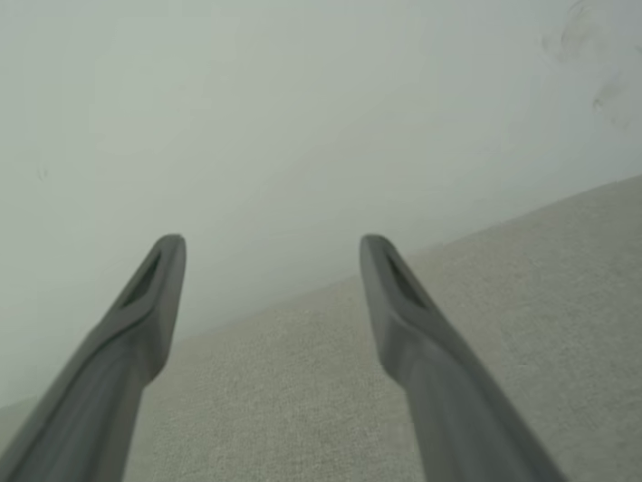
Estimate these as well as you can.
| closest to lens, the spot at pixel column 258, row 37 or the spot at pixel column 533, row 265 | spot at pixel column 533, row 265 |
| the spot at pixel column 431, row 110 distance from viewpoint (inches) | 23.4 |
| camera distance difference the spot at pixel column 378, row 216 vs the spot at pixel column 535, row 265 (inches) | 10.5 |
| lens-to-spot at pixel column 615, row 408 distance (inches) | 10.2 |
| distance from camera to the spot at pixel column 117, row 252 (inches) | 26.2 |
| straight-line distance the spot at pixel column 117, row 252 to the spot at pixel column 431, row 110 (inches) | 20.0 |
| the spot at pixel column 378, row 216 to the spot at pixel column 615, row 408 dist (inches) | 16.7 |
